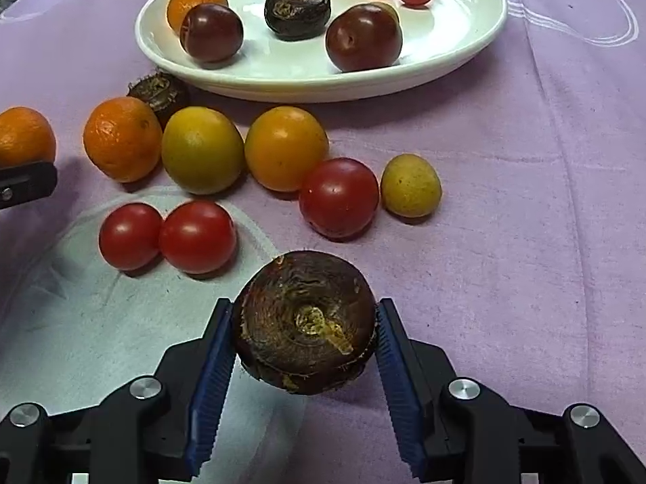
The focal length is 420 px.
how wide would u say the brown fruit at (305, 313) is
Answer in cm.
3.8 cm.
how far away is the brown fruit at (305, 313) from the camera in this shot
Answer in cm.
10.8 cm.
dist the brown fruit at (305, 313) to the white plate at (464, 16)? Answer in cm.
24.5 cm.
